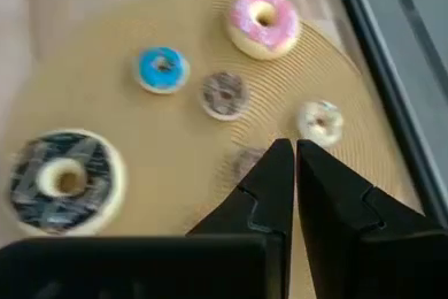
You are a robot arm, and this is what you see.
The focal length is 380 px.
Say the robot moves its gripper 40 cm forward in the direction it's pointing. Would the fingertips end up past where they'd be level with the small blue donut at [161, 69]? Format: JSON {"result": true}
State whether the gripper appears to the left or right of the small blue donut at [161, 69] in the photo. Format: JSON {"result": "right"}
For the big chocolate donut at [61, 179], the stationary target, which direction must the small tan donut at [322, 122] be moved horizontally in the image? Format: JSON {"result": "left"}
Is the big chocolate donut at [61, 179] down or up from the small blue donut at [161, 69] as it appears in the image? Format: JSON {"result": "down"}
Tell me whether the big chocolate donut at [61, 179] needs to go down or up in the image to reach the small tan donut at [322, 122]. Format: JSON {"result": "up"}
